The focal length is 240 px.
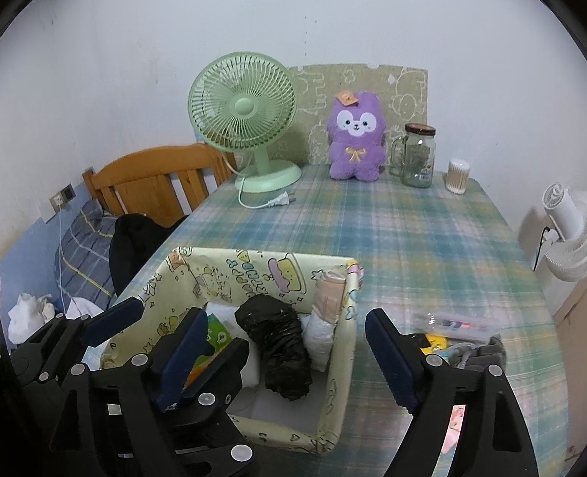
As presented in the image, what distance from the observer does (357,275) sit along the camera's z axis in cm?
18.7

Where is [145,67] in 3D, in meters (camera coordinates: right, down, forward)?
(-0.486, -0.585, 0.523)

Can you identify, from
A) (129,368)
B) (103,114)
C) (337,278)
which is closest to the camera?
(129,368)

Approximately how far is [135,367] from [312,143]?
640mm

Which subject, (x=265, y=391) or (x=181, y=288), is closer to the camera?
(x=265, y=391)

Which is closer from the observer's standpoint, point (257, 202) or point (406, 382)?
point (406, 382)

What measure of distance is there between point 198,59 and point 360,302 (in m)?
0.732

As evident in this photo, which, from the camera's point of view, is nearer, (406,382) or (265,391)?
(406,382)

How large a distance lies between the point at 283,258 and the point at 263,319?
0.194 feet

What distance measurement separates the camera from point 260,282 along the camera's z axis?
236 millimetres

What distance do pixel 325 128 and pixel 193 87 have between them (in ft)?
1.151

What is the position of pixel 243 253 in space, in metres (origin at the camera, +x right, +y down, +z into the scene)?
(-0.047, 0.015, 0.222)

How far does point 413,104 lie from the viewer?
1.543ft

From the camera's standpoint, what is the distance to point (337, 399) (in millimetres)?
110

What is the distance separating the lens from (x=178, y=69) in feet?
1.727

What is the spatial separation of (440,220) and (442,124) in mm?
296

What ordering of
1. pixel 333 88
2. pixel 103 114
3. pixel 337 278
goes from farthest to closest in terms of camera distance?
pixel 103 114, pixel 333 88, pixel 337 278

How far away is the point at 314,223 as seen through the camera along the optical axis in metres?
0.419

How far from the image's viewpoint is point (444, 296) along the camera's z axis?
0.849 feet

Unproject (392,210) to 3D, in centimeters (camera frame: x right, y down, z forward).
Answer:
(19.0, -5.6, 42.5)

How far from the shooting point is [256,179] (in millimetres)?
560

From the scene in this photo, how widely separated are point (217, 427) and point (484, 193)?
2.188 feet

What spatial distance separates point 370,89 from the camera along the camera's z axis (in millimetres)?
482
